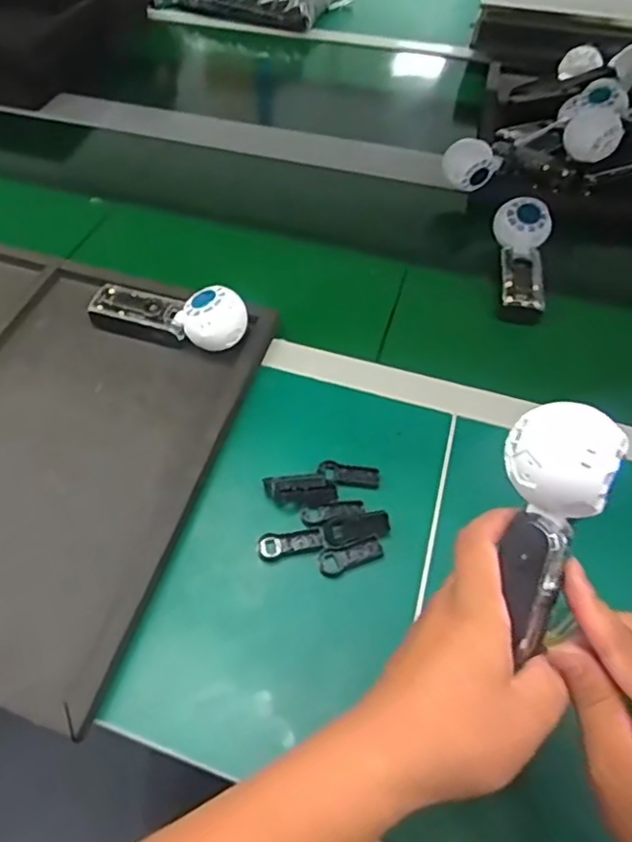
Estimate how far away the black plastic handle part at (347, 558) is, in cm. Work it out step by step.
Opposite edges: (318, 567), (383, 551)
Physical size ~ 5.5 cm
Size in the image = sqrt((383 - 318)**2 + (567 - 551)**2) = 67 px
Focal length ~ 620 px
Distance from the camera = focal length * physical size / size in the image = 620 * 5.5 / 67 = 50.9 cm
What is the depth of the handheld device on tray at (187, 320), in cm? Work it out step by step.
Opposite edges: (100, 286), (246, 332)
Physical size ~ 15.6 cm
Size in the image = sqrt((246 - 100)**2 + (332 - 286)**2) = 153 px
Distance from the camera = focal length * physical size / size in the image = 620 * 15.6 / 153 = 63.2 cm
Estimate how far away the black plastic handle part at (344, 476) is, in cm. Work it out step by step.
Opposite edges: (317, 470), (380, 481)
Physical size ~ 5.7 cm
Size in the image = sqrt((380 - 317)**2 + (481 - 470)**2) = 64 px
Distance from the camera = focal length * physical size / size in the image = 620 * 5.7 / 64 = 55.2 cm
